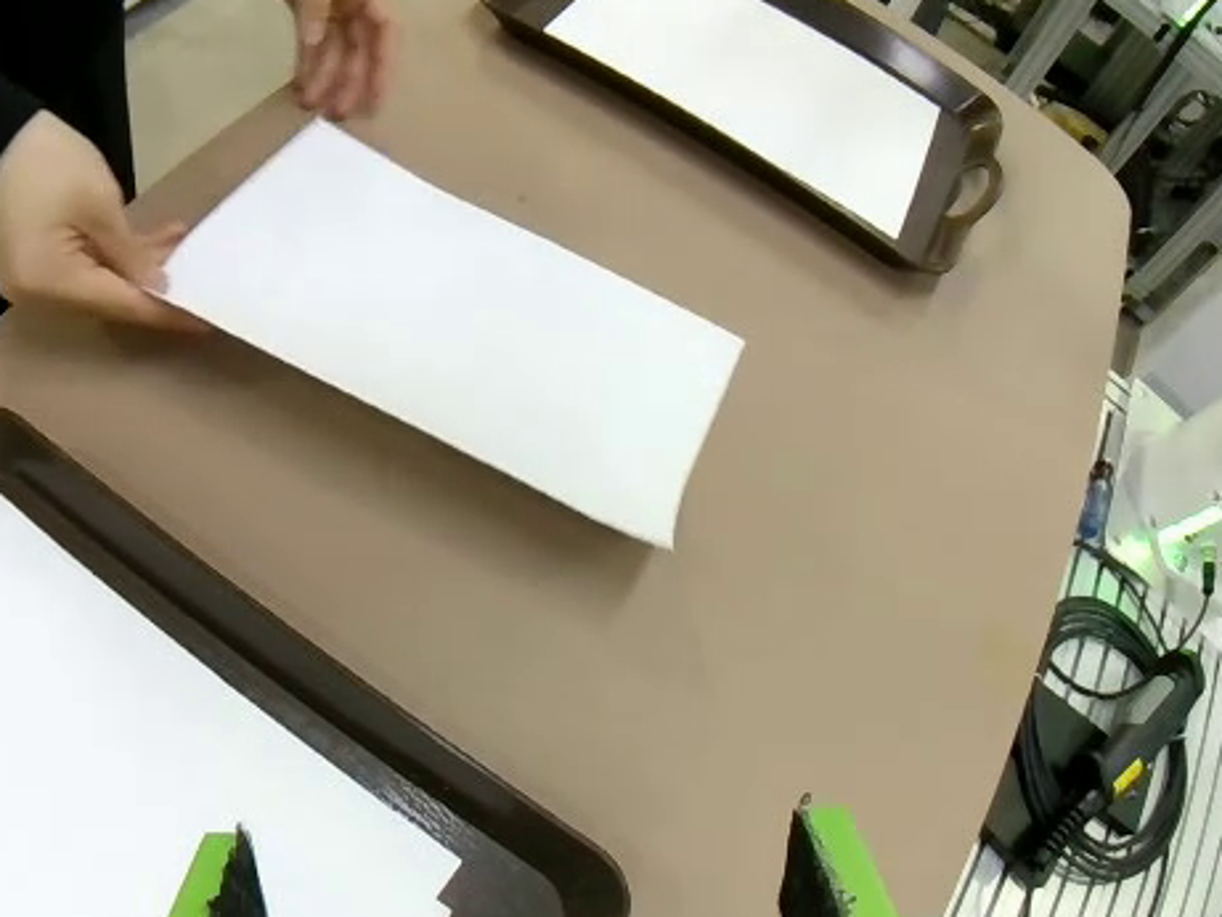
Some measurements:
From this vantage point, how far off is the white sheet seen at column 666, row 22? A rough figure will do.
0.66 metres.
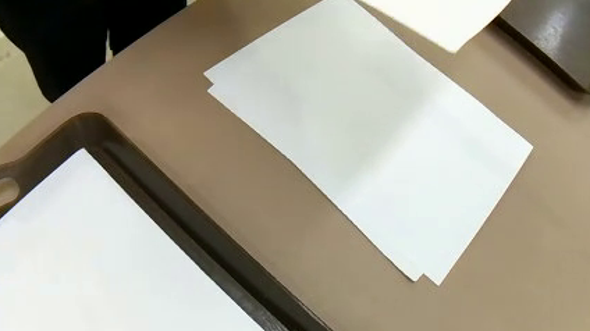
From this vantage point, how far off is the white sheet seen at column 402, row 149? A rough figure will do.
0.50 metres.
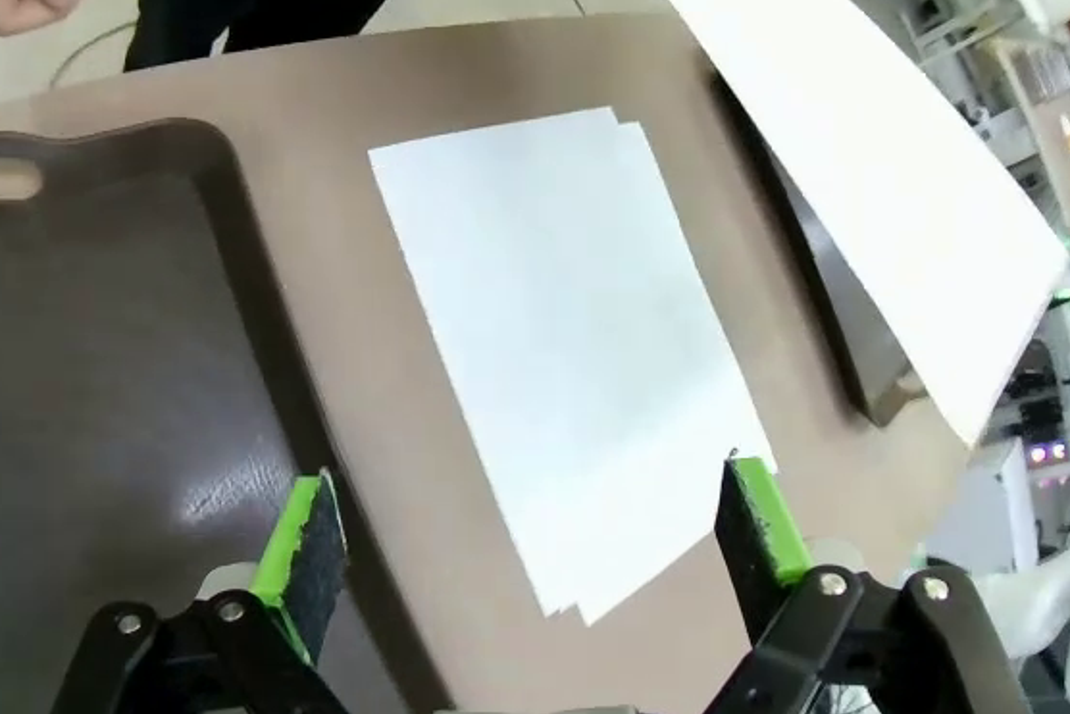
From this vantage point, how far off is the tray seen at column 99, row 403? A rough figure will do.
0.29 metres.
